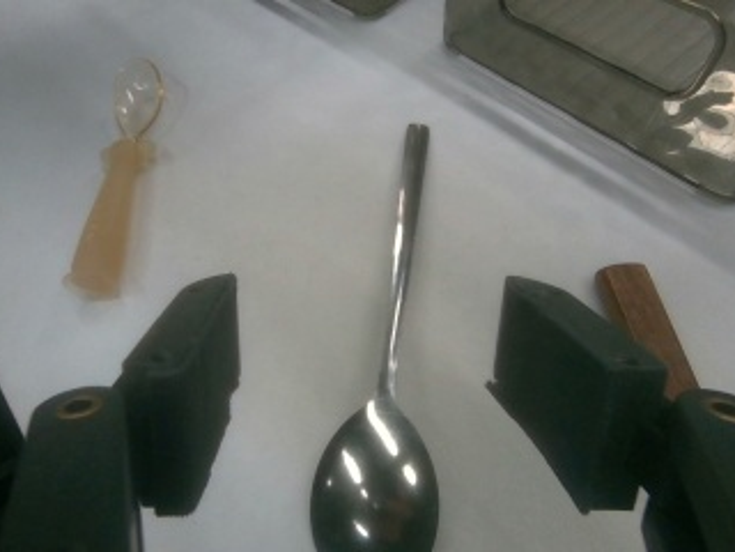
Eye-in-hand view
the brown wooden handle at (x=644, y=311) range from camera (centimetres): 16.9
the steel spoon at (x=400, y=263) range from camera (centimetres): 19.4
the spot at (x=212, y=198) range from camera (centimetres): 21.6
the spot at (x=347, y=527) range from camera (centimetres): 14.0
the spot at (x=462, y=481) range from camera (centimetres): 15.5
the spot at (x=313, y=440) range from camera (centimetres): 16.2
